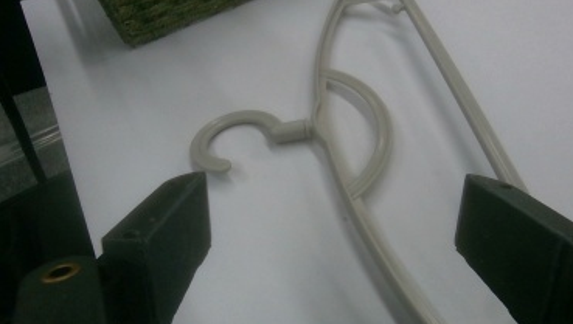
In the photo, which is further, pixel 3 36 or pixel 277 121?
pixel 3 36

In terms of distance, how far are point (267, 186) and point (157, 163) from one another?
0.269 ft

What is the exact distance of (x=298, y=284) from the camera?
17.5 centimetres

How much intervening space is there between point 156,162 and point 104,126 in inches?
2.49

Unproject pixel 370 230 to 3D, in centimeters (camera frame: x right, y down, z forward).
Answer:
(4.6, 3.7, 18.1)

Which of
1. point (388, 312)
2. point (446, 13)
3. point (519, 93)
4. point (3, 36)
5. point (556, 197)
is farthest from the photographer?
point (3, 36)

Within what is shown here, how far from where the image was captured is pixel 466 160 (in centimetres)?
20.7

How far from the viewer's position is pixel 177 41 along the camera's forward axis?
32.6cm

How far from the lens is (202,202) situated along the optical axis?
93 millimetres

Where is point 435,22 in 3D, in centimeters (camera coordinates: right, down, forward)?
(13.6, -12.7, 30.2)

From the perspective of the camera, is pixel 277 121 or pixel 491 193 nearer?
pixel 491 193

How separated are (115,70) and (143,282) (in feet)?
0.959

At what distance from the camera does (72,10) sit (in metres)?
0.384

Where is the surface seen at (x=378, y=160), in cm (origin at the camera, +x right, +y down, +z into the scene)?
(5.8, -0.1, 21.1)

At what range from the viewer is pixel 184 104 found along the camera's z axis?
27.1 cm

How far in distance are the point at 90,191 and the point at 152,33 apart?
0.169 metres

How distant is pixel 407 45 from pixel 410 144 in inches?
4.40

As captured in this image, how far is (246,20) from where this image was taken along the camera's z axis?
1.100ft

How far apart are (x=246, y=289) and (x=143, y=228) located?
0.120 meters

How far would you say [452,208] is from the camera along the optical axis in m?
0.189

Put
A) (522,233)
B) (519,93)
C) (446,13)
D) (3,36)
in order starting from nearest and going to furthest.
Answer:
(522,233) < (519,93) < (446,13) < (3,36)

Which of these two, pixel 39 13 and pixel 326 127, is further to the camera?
pixel 39 13

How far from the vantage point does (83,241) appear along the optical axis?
0.926 ft
